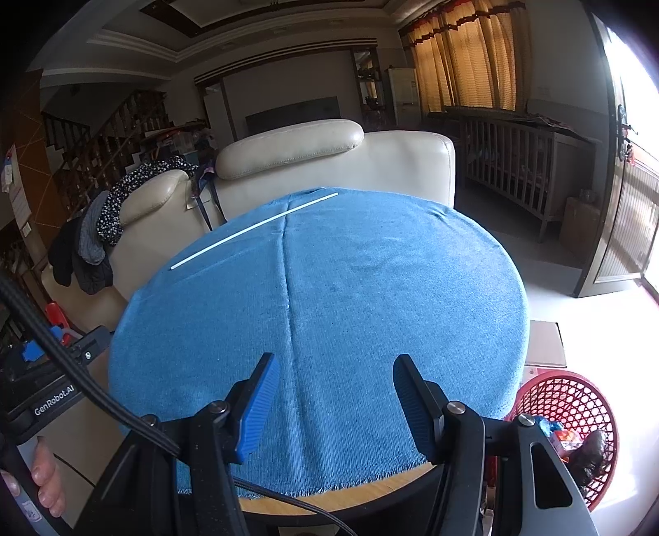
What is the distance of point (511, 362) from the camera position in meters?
0.245

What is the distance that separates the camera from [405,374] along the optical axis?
0.322 feet

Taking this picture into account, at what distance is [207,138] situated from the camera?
335.4 cm

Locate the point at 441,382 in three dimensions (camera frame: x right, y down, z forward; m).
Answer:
(0.120, 0.103, 0.253)

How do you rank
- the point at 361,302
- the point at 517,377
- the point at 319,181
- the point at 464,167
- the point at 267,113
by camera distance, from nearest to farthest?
the point at 517,377, the point at 361,302, the point at 319,181, the point at 464,167, the point at 267,113

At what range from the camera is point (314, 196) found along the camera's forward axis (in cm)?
81.0

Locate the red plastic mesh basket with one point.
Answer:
(577, 396)

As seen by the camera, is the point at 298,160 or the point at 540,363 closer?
the point at 540,363

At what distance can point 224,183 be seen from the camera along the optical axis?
0.787 metres

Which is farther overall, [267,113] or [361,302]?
[267,113]

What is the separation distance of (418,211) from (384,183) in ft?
0.961

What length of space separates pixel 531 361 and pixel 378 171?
74.6 cm

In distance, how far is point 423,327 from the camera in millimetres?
320

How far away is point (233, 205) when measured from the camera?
838 mm

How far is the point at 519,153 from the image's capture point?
131.9 cm

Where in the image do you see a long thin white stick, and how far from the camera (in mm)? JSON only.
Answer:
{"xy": [251, 228], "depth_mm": 697}

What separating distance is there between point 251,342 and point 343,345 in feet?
0.447

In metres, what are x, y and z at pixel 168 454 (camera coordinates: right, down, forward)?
(-0.053, 0.053, 0.056)

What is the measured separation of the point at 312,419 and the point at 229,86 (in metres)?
5.211
